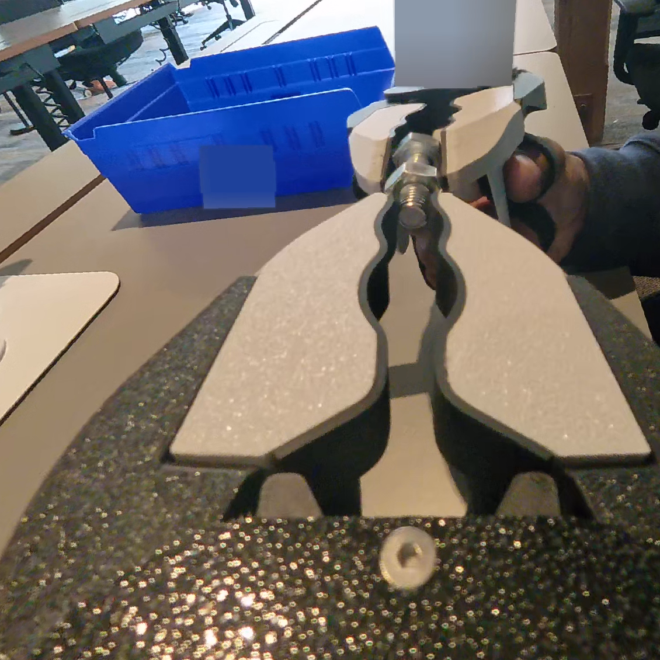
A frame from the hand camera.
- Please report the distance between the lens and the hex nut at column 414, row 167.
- 12.8 cm
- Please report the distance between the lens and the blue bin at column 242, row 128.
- 42.0 cm
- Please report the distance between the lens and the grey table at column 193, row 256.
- 44.8 cm
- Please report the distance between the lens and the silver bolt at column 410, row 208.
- 12.2 cm
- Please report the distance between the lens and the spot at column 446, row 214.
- 10.7 cm
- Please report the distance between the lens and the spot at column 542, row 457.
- 6.3 cm
